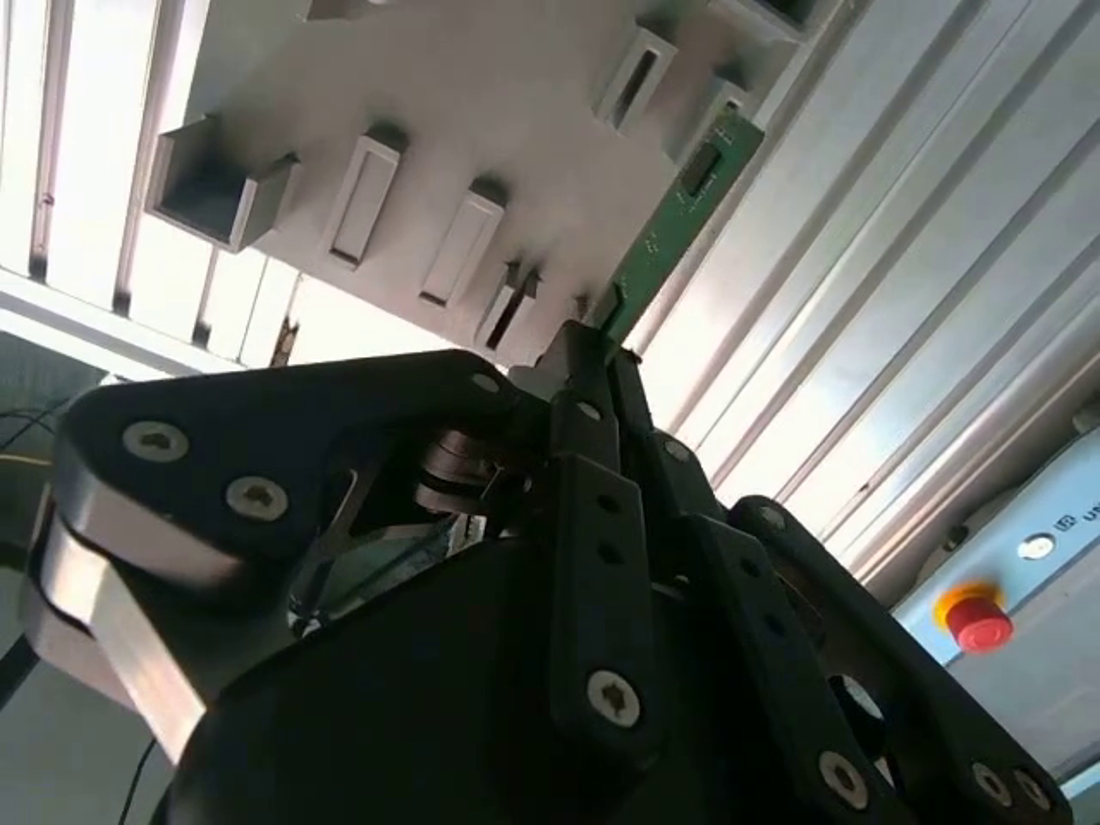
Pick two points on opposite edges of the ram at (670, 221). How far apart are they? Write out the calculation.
Real span ≈ 1.1 cm
Edges: (655, 210), (694, 238)
Apparent span = √((694 - 655)² + (238 - 210)²) = 48 px
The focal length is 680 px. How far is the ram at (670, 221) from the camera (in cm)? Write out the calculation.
Depth = focal length · real span / apparent span = 680 · 1.1 / 48 = 15.6 cm
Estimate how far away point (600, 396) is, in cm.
13.8
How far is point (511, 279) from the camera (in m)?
0.30
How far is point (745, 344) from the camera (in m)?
0.34
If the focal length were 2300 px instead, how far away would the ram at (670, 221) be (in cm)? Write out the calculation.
Depth = focal length · real span / apparent span = 2300 · 1.1 / 48 = 52.7 cm
